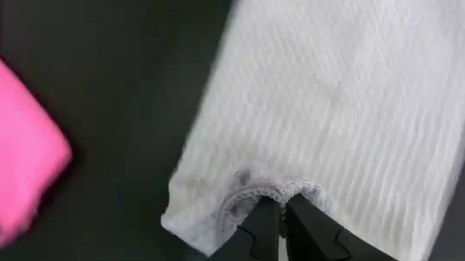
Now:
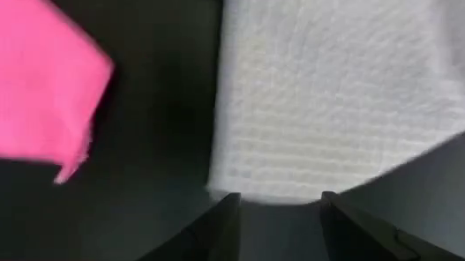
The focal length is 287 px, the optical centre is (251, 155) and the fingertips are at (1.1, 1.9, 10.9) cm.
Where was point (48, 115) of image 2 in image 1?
[5, 181]
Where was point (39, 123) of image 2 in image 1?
out of view
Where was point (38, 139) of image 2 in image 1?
out of view
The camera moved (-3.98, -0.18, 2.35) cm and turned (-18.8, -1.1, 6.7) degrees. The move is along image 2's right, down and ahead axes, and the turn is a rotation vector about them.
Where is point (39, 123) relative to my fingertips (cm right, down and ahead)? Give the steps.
Match in image 1: out of view, so can't triangulate
Estimated depth ≈ 12.5 cm
Right of the camera ≈ -9.4 cm
Down from the camera ≈ -1.4 cm
Offset = (right, down, depth) - fingertips = (-9.4, -1.4, 12.5) - (1.1, 1.9, 10.9) = (-10.5, -3.3, 1.6) cm
Between the fingers? no
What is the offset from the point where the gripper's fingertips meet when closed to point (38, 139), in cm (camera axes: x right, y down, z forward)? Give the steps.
Match in image 1: out of view, so can't triangulate
Estimated depth ≈ 12.8 cm
Right of the camera ≈ -9.7 cm
Down from the camera ≈ -0.7 cm
Offset = (right, down, depth) - fingertips = (-9.7, -0.7, 12.8) - (1.1, 1.9, 10.9) = (-10.8, -2.6, 1.9) cm
Between the fingers? no
